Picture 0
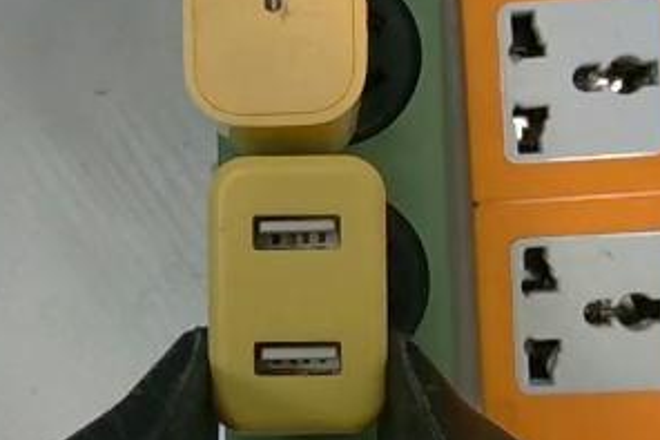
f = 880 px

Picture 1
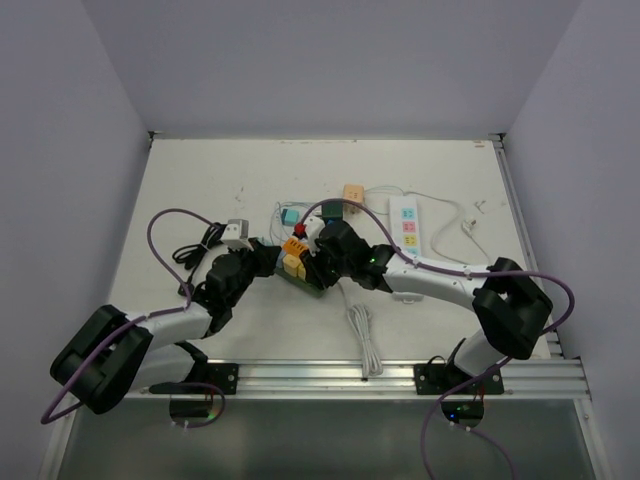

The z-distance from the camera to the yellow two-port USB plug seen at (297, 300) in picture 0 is 13.0cm.
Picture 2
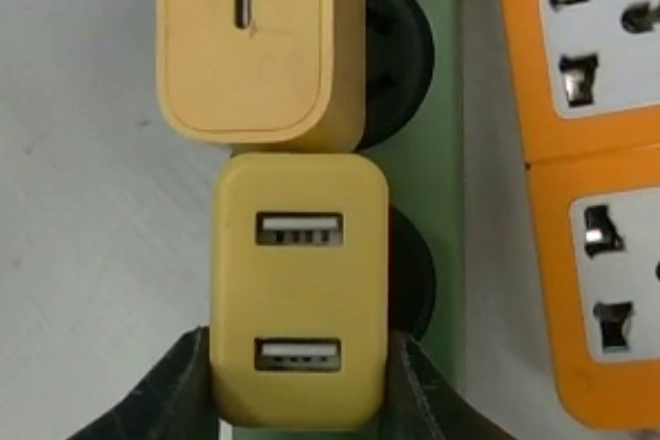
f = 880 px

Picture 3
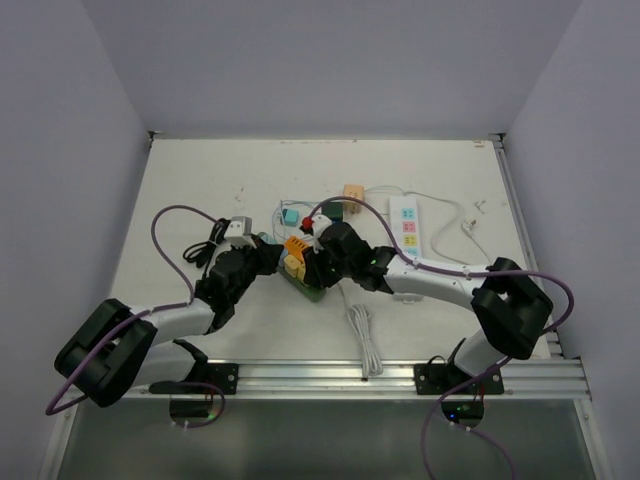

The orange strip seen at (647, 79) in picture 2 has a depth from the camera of 16.9cm.
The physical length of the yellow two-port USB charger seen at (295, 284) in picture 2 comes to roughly 4.0cm.
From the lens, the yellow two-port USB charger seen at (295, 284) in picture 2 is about 12.8cm away.
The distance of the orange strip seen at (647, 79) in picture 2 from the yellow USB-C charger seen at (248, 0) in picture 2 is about 8.6cm.
